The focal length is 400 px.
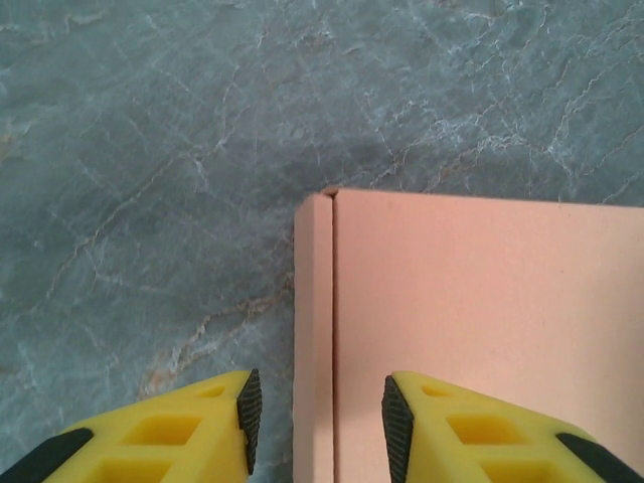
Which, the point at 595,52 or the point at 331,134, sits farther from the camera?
the point at 595,52

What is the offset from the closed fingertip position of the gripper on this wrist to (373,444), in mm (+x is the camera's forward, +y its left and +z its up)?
(26, -16, -27)

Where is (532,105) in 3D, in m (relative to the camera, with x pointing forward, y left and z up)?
(0.198, -0.109, 0.069)

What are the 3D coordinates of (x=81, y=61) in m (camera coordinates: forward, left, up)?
(0.149, 0.090, 0.069)

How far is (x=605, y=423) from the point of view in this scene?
0.14 meters

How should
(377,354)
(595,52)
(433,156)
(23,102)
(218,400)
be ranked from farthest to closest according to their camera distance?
(595,52)
(433,156)
(23,102)
(377,354)
(218,400)

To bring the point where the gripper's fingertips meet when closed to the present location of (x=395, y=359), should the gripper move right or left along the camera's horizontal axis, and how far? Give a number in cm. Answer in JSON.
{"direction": "right", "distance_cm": 2.3}

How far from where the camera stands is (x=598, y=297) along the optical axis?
144 millimetres

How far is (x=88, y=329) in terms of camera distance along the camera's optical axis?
5.44 inches

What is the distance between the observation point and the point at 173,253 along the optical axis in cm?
14.8

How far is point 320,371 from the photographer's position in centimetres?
11.8

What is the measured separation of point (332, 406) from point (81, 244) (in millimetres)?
104

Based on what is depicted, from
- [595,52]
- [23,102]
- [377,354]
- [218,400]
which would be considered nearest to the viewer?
[218,400]

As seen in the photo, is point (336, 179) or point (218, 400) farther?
point (336, 179)

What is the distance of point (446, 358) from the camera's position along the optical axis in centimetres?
12.7

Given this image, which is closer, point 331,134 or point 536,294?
point 536,294

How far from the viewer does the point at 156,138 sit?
0.499 feet

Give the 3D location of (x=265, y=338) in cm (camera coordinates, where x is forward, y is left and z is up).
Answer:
(15.2, 2.0, -3.7)

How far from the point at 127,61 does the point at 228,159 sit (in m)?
0.05

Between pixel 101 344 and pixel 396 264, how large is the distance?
107mm

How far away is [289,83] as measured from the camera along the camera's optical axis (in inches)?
6.61

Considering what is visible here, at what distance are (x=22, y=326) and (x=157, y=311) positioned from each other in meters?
0.04

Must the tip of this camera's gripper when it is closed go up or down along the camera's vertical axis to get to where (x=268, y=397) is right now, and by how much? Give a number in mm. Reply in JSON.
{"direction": "down", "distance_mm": 24}

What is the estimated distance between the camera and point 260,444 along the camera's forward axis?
147mm

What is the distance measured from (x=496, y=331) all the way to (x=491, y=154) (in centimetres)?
9.4

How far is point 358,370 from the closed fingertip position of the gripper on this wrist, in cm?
3.0

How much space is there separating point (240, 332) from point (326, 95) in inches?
4.16
